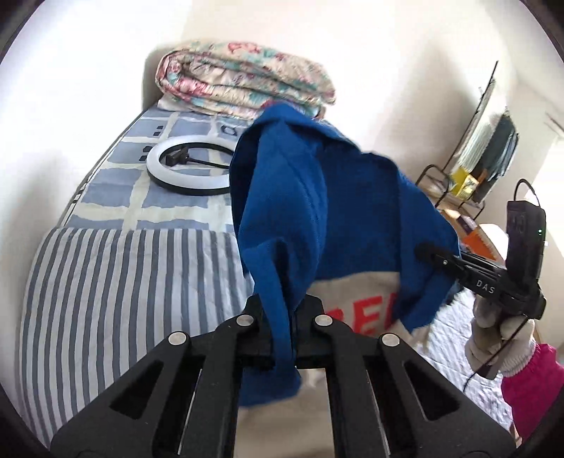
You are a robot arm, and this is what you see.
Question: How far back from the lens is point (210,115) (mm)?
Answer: Around 718 mm.

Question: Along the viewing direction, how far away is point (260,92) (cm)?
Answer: Point (260,92) sits about 74.0 cm away.

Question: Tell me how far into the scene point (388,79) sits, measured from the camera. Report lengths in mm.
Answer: Point (388,79) sits about 1206 mm away.

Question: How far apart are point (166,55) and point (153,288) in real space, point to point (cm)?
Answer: I'd say 73.2 cm.

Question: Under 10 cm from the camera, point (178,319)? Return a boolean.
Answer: False

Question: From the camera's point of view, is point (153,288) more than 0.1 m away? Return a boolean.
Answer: True

